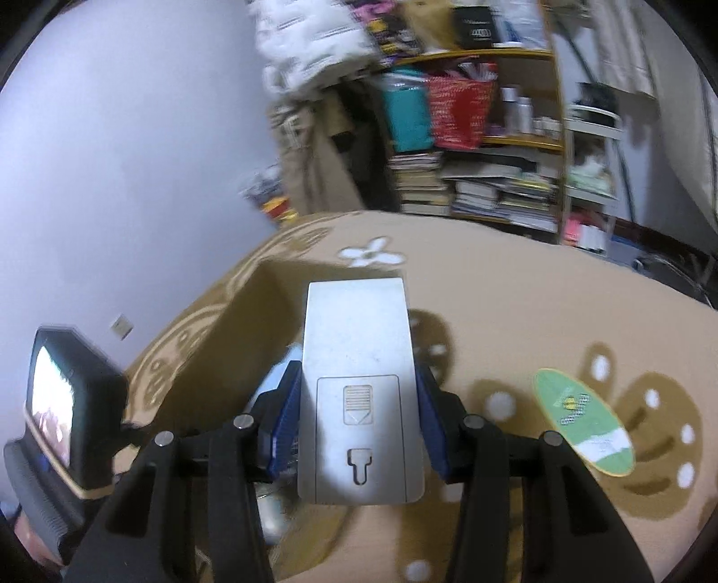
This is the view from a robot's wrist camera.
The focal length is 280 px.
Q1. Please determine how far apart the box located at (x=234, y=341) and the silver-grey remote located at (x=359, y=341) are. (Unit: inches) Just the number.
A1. 6

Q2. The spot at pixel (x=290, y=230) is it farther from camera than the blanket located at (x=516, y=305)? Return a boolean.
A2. true

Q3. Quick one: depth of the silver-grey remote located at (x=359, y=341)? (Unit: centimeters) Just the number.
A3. 12

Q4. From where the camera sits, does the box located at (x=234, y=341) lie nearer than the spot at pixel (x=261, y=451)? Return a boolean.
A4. false

